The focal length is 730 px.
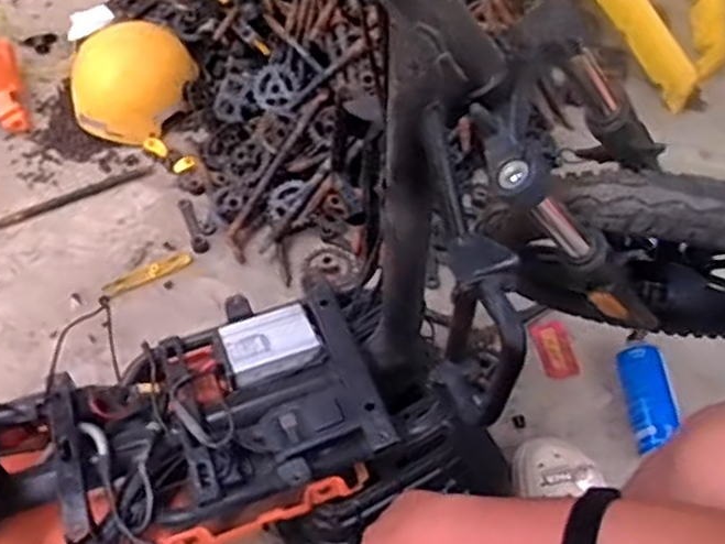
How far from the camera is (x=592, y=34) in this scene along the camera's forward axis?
1616 mm

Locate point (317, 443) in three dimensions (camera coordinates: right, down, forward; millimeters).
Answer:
(-46, 173, 743)

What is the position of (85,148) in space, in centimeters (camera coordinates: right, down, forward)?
(-54.5, -24.3, 143.0)

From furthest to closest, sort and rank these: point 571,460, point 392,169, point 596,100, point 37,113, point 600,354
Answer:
point 37,113
point 600,354
point 571,460
point 596,100
point 392,169

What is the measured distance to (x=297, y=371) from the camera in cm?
81.4

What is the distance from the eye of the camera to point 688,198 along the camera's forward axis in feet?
2.17

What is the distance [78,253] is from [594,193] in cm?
94.2

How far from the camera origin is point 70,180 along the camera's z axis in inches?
54.78

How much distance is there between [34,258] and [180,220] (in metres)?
0.26

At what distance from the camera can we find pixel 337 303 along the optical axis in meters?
0.83

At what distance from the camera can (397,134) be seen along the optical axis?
56.9 cm

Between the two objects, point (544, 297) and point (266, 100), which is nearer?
point (544, 297)

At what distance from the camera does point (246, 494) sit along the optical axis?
0.72m

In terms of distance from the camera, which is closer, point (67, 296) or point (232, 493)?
point (232, 493)

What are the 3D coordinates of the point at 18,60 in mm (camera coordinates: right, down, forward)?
(-759, -467, 1601)

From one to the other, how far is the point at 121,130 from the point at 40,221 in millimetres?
235

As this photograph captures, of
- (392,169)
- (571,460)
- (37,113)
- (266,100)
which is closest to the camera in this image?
(392,169)

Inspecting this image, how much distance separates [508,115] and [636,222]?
19.4 cm

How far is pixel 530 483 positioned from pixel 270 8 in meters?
0.95

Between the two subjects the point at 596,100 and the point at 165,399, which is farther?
the point at 165,399

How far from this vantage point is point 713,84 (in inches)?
63.56

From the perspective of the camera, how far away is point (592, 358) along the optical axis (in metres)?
1.13

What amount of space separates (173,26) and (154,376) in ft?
3.12
